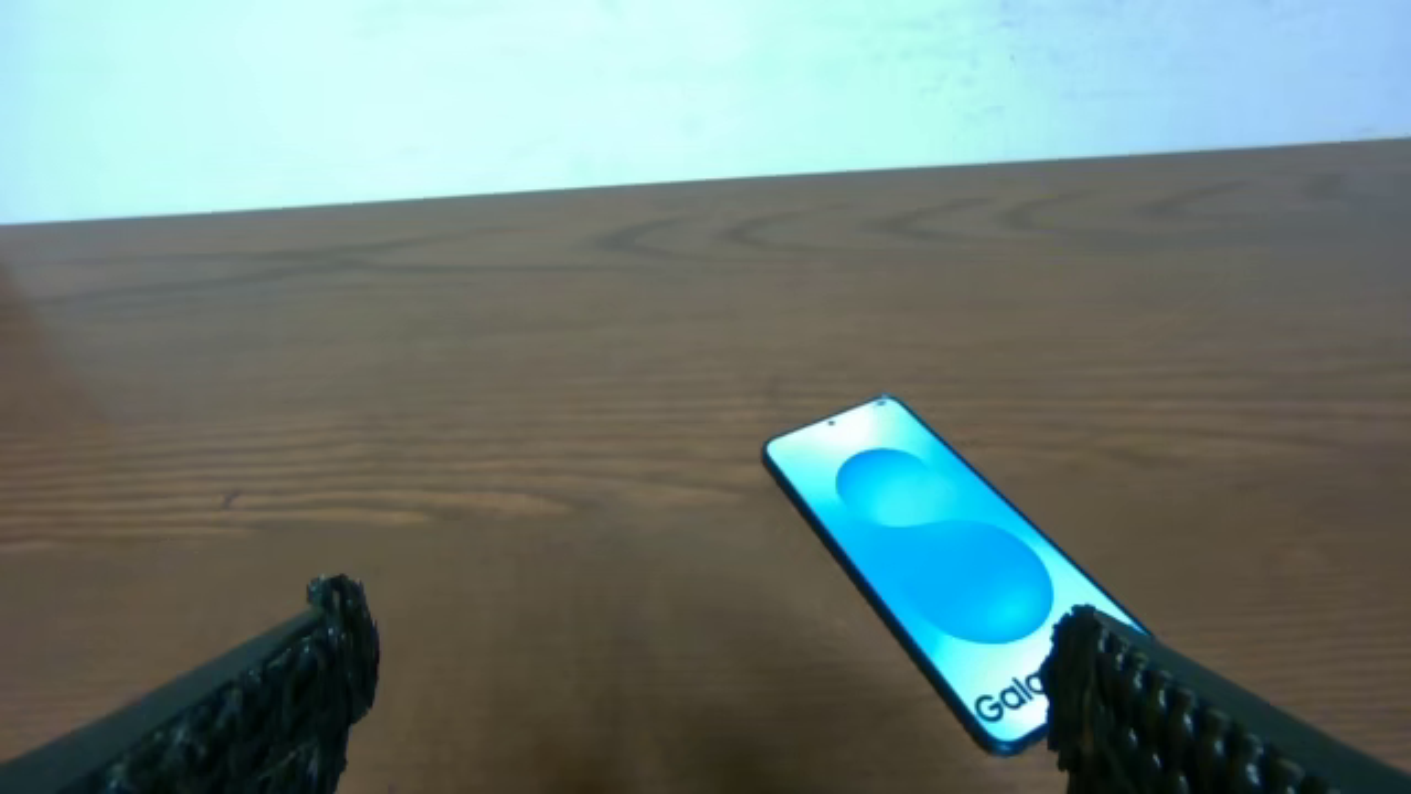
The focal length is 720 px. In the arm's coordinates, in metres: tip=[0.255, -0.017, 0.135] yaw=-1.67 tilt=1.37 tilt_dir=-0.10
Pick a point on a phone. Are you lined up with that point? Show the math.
Phone: at (973, 585)
Spot straight below the gripper: below the picture
Error right in the picture ~ 0.092 m
Error up in the picture ~ 0.110 m
Picture right, in the arm's axes = (cos(yaw), sin(yaw)) = (cos(-1.67), sin(-1.67)) = (-0.099, -0.995)
Picture up, in the arm's axes = (-sin(yaw), cos(yaw)) = (0.995, -0.099)
Move = error right * picture right + error up * picture up = 0.092 * (-0.099, -0.995) + 0.110 * (0.995, -0.099) = (0.100, -0.102) m
Target = tip + move = (0.255, -0.017) + (0.100, -0.102) = (0.355, -0.119) m
Distance to move = sqrt(0.100**2 + (-0.102)**2) = 0.143 m
Lined up (within 0.02 m)? 0.143 >= 0.02, so no
